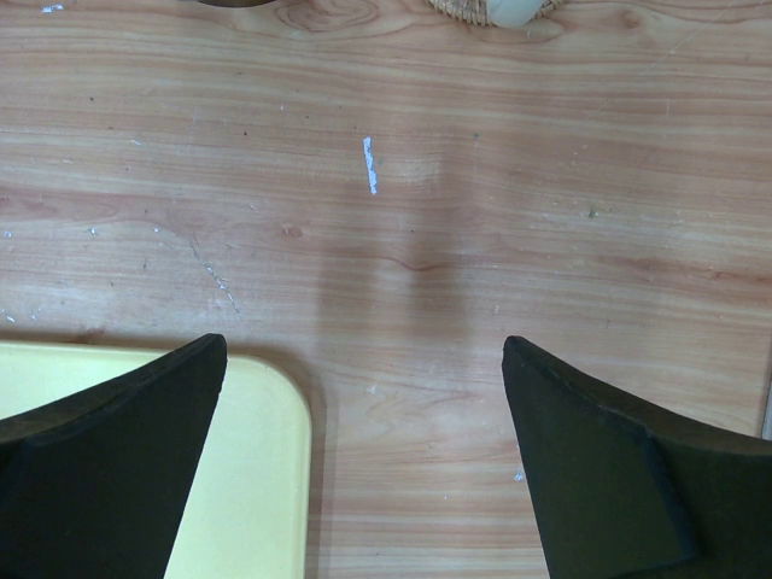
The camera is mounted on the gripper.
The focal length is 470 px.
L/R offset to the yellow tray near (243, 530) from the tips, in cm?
6.3 cm to the left
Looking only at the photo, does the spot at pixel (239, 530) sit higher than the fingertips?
no
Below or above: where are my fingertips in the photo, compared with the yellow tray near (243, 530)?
above
